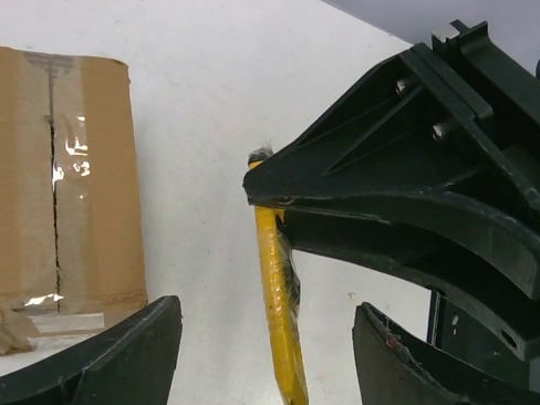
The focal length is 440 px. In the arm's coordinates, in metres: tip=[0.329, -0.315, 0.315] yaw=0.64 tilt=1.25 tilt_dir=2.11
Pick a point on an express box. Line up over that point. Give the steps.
Express box: pixel (44, 178)
Going straight down, the gripper lands at: (182, 376)
Error right in the picture ~ -0.117 m
Error up in the picture ~ 0.114 m
Picture right, in the arm's axes = (cos(yaw), sin(yaw)) = (cos(0.64), sin(0.64)) = (0.802, 0.597)
Picture up, in the arm's axes = (-sin(yaw), cos(yaw)) = (-0.597, 0.802)
Move = error right * picture right + error up * picture up = -0.117 * (0.802, 0.597) + 0.114 * (-0.597, 0.802) = (-0.162, 0.022) m
Target = tip + move = (0.329, -0.315) + (-0.162, 0.022) = (0.167, -0.293) m
Distance to move = sqrt((-0.162)**2 + 0.022**2) = 0.163 m
Lined up before the move (within 0.02 m)? 0.163 >= 0.02, so no
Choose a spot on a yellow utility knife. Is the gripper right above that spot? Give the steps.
Yellow utility knife: pixel (282, 311)
Going straight down, the gripper lands at: (182, 376)
Error right in the picture ~ 0.011 m
Error up in the picture ~ 0.003 m
Picture right, in the arm's axes = (cos(yaw), sin(yaw)) = (cos(0.64), sin(0.64)) = (0.802, 0.597)
Picture up, in the arm's axes = (-sin(yaw), cos(yaw)) = (-0.597, 0.802)
Move = error right * picture right + error up * picture up = 0.011 * (0.802, 0.597) + 0.003 * (-0.597, 0.802) = (0.007, 0.009) m
Target = tip + move = (0.329, -0.315) + (0.007, 0.009) = (0.336, -0.306) m
Distance to move = sqrt(0.007**2 + 0.009**2) = 0.011 m
Lined up (within 0.02 m)? 0.011 < 0.02, so yes
